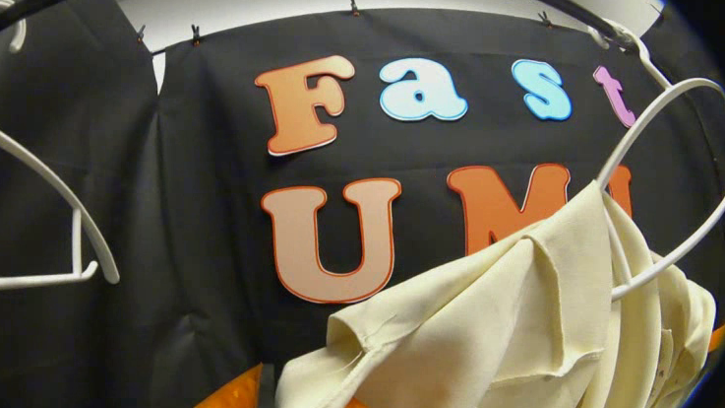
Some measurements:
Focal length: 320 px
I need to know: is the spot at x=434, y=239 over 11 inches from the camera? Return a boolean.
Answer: true
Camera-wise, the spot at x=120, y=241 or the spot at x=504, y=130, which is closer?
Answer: the spot at x=120, y=241
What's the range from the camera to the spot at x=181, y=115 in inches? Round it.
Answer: ~29 inches
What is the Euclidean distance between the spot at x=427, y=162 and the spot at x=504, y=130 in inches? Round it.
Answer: ~9 inches
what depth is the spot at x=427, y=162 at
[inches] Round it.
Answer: ~27 inches
